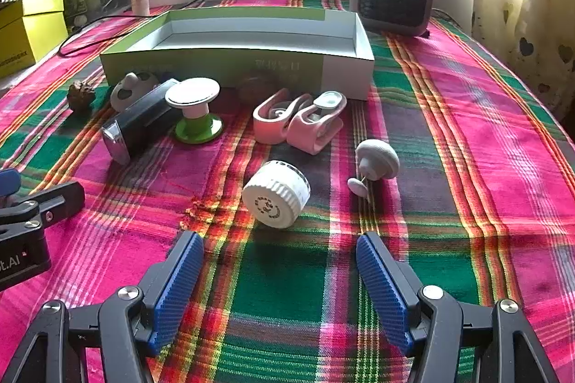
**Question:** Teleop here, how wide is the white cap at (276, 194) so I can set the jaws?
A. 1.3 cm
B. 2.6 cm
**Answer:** B

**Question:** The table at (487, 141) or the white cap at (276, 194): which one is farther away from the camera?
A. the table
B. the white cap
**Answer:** A

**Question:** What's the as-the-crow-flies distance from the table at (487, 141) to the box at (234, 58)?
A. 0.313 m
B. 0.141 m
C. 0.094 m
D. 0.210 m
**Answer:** D

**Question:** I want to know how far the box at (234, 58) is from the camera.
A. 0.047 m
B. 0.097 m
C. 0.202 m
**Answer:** C

